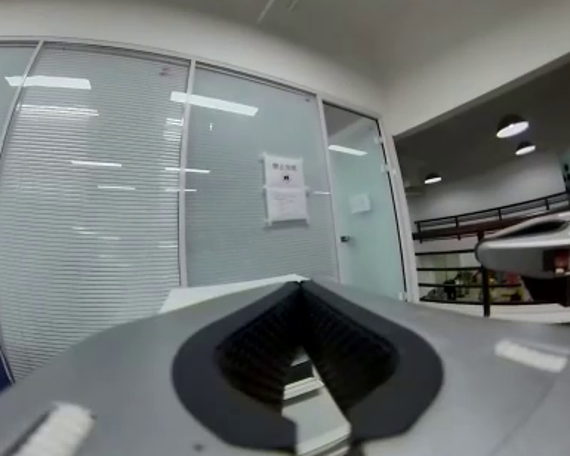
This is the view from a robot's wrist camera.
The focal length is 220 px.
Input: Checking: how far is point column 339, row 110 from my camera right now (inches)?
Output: 74.2 in
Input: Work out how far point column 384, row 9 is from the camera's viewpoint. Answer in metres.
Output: 1.634 m
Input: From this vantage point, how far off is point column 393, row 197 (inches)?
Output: 85.1 in
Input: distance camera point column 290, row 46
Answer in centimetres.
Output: 159.2 cm
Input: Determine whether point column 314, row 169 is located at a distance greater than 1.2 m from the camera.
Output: yes
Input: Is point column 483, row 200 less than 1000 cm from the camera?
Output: yes
